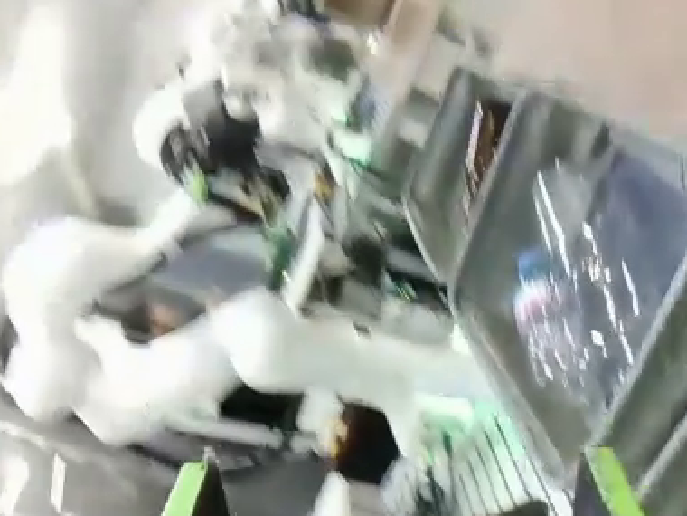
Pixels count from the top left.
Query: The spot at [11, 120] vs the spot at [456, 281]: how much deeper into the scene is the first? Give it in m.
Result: About 2.63 m further away.
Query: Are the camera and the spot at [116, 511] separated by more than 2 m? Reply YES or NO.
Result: YES
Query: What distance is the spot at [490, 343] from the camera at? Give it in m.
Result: 0.54 m or so.
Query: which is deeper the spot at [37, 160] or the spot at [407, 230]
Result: My answer is the spot at [37, 160].
